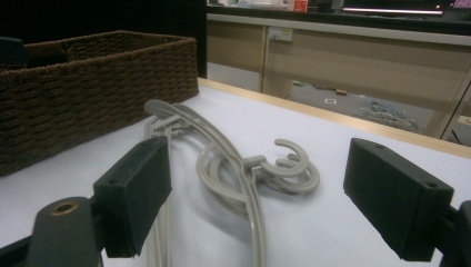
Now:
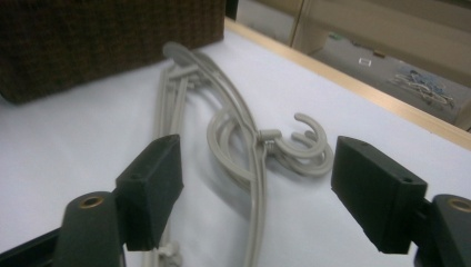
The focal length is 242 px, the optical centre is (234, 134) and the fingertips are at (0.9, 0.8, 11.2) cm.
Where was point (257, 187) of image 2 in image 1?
[252, 207]
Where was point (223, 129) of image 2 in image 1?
[211, 164]
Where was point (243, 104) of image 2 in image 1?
[226, 140]
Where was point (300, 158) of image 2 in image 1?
[287, 177]
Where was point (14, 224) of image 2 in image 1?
out of view
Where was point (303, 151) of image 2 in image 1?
[289, 170]
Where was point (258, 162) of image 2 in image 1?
[249, 186]
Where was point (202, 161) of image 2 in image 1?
[196, 198]
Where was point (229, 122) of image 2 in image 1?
[216, 158]
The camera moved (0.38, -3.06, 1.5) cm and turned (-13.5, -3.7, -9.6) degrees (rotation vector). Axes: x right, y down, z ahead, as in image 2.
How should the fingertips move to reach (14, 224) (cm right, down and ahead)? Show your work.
Match in image 1: out of view, so can't triangulate
Estimated depth ≈ 20.1 cm
Right of the camera = (x − centre x) × depth ÷ focal length = (14 − 234) × 20.1 ÷ 242 = -18.3 cm
Down from the camera = (y − centre y) × depth ÷ focal length = (224 − 134) × 20.1 ÷ 242 = 7.5 cm
From the fingertips = (right, down, depth) − fingertips = (-18.3, 7.5, 20.1) − (0.9, 0.8, 11.2) = (-19.2, 6.7, 8.9) cm
Is that point where the fingertips would close? no
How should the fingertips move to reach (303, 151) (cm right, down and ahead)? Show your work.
Match in image 1: (289, 170)
Lens distortion: small
Without the rotation = (289, 170) rotated by (13.5, 3.7, 9.6) degrees = (303, 123)
Shift in y = 123 − 151 = -28 px
Pixels from centre = 123 − 134 = -11 px
Depth = (focal length × move down − pixels from centre × move ahead) ÷ shift = (242 × (-3.06) − (-11) × 1.5) ÷ (-28) = (-740.52 − (-16.5)) ÷ (-28) = -724.02 ÷ (-28) = 25.9 cm
Right of the camera = (x − centre x) × depth ÷ focal length = (303 − 234) × 25.9 ÷ 242 = 7.4 cm
Down from the camera = (y − centre y) × depth ÷ focal length = (151 − 134) × 25.9 ÷ 242 = 1.8 cm
From the fingertips = (right, down, depth) − fingertips = (7.4, 1.8, 25.9) − (0.9, 0.8, 11.2) = (6.5, 1.0, 14.7) cm
Is that point where the fingertips would close? no
